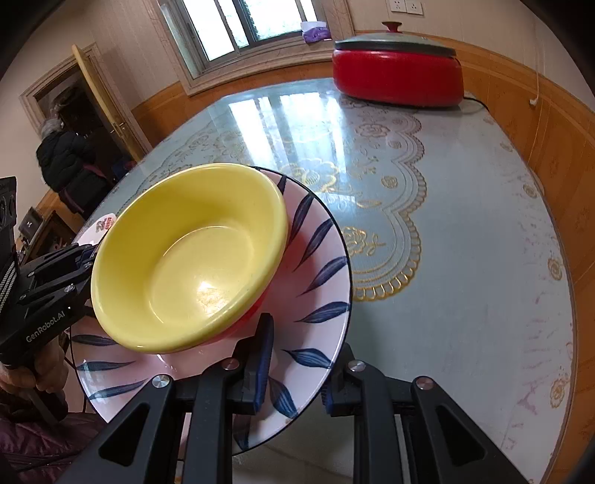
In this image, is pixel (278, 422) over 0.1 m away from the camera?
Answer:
no
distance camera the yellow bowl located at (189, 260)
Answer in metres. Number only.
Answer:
0.137
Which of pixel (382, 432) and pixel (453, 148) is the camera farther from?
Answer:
pixel (453, 148)
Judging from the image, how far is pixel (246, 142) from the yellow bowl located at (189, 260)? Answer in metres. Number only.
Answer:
0.331
